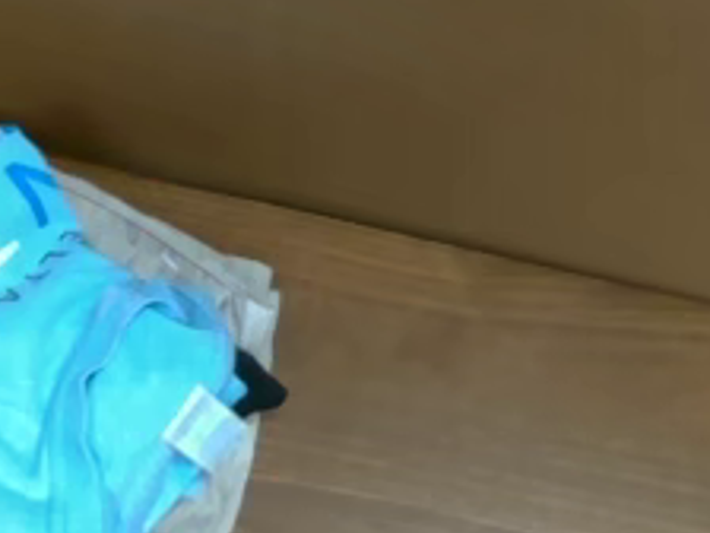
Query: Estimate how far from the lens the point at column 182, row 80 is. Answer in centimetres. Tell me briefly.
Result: Somewhere near 52.8 cm.
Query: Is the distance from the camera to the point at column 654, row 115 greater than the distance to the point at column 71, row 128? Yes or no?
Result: no
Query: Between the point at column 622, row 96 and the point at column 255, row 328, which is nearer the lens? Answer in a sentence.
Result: The point at column 622, row 96 is nearer the lens.
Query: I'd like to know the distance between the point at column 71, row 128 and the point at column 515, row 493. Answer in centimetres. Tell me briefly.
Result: Looks like 32.7 cm.
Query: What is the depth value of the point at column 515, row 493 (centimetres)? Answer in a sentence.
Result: It's about 55.6 cm away.
